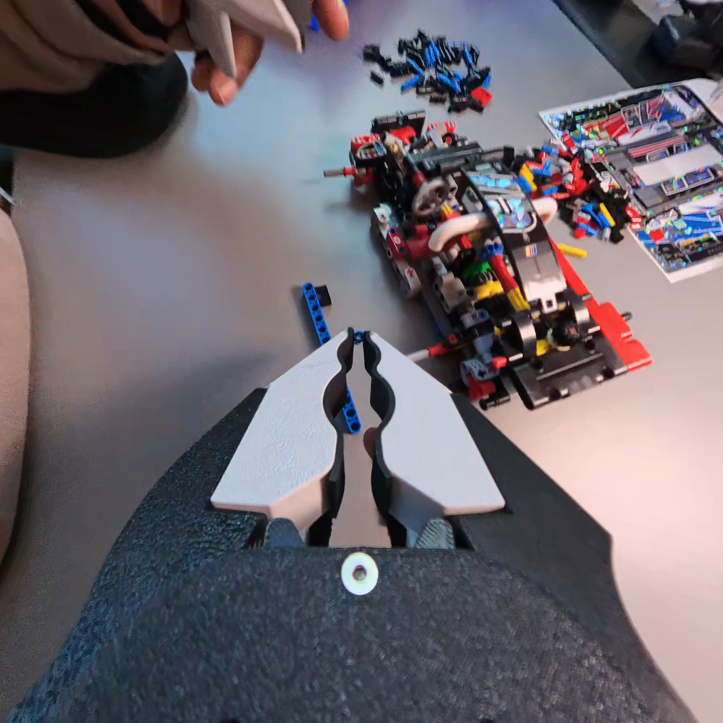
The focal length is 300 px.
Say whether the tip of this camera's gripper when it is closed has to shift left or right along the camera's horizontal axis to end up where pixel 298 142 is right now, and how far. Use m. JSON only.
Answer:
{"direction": "left", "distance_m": 0.053}

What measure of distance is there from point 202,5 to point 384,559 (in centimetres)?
20.1

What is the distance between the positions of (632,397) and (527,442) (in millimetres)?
83

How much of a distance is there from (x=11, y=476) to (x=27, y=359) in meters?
0.065

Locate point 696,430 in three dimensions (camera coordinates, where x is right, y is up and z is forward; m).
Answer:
(0.216, -0.044, 0.195)

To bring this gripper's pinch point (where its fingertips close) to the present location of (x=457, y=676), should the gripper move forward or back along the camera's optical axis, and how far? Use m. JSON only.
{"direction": "back", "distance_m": 0.113}

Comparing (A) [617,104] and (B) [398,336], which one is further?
(A) [617,104]

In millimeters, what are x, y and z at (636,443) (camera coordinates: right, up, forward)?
(171, -51, 189)

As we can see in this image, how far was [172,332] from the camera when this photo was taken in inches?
7.46

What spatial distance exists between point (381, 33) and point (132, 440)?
449 millimetres

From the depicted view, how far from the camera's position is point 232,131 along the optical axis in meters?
0.254

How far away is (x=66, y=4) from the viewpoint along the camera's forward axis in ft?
0.545

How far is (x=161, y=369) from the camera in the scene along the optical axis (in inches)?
7.13

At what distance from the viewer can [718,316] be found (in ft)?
0.750

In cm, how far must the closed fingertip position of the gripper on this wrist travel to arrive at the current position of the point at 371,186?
15.9

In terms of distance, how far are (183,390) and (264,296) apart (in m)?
0.077

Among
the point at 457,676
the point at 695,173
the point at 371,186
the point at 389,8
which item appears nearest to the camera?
the point at 457,676

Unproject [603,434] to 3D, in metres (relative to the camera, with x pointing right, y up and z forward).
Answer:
(0.151, -0.045, 0.189)

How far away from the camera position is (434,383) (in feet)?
0.324

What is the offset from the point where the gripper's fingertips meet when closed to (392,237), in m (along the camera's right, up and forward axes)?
(0.021, 0.070, 0.054)

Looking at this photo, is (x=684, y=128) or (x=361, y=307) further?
(x=684, y=128)

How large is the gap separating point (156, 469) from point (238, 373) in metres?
0.065

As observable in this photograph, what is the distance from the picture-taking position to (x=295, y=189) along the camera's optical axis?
238 mm

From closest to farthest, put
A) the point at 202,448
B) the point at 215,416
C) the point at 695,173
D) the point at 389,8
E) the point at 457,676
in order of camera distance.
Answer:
1. the point at 457,676
2. the point at 202,448
3. the point at 215,416
4. the point at 695,173
5. the point at 389,8

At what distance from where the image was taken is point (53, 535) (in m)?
0.148

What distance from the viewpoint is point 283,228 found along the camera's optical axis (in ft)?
0.738
